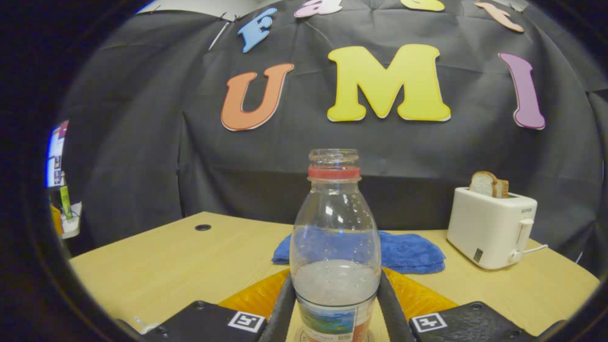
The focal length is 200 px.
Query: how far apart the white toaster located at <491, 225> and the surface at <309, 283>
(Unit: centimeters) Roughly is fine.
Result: 36 cm
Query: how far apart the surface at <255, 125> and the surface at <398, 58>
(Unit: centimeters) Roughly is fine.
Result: 58 cm
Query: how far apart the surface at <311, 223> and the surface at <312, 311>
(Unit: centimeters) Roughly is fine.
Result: 7 cm
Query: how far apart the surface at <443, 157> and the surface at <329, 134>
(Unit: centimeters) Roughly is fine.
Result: 34 cm
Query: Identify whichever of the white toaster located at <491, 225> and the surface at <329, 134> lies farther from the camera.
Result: the surface at <329, 134>
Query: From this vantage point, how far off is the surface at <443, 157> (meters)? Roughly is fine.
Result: 0.43 m
